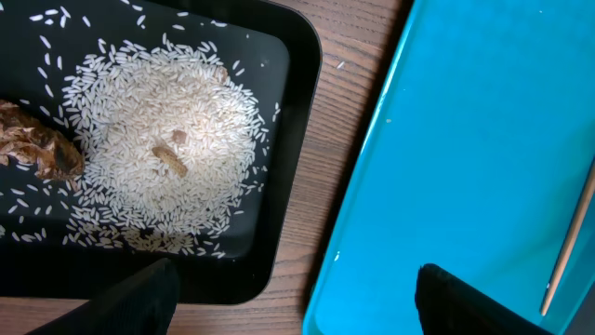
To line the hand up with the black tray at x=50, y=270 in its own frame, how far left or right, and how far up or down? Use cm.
Left by 16.1 cm, then down by 7.4 cm
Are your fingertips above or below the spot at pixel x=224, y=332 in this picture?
Above
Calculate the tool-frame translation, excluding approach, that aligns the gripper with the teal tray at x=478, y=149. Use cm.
Right by 15.5 cm, then down by 2.6 cm
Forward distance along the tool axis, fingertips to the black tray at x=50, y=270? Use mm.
75 mm
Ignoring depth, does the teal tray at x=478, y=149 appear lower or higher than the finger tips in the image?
Higher
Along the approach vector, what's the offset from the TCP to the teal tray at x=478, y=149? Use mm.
168 mm
